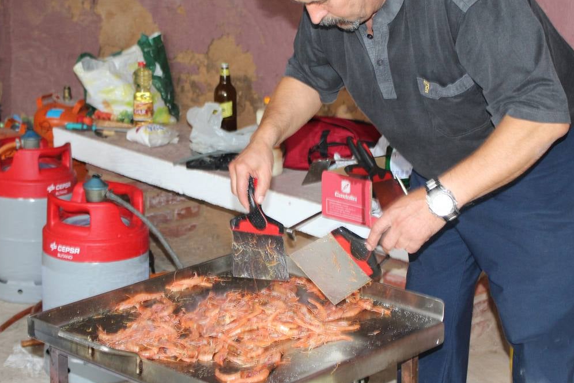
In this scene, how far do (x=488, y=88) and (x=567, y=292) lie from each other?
0.65m

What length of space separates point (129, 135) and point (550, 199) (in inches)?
107

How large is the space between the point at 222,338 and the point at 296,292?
42 centimetres

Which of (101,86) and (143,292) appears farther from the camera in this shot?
(101,86)

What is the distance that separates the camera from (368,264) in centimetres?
224

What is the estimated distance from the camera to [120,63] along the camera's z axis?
16.5 ft

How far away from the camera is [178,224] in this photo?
15.9ft

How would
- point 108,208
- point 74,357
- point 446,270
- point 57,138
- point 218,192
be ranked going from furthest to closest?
1. point 57,138
2. point 218,192
3. point 108,208
4. point 446,270
5. point 74,357

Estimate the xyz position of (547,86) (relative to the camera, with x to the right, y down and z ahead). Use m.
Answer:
(0.60, -0.24, 1.99)

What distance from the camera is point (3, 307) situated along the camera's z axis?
4256 millimetres

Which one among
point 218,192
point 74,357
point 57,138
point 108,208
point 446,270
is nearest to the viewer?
point 74,357

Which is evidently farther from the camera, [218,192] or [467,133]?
[218,192]

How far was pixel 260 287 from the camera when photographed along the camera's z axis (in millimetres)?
2505

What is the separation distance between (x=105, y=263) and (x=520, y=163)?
1.79 metres

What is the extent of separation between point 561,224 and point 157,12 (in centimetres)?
344

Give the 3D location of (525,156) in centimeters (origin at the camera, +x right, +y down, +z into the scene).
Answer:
(56, -8, 202)

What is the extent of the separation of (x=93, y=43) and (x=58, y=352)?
385 cm

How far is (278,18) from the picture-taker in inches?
177

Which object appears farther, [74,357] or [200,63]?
[200,63]

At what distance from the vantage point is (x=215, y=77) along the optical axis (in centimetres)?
492

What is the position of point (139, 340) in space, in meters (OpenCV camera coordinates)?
(-0.36, 0.36, 2.09)

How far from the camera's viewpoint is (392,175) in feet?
11.0

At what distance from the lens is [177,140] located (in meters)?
4.57
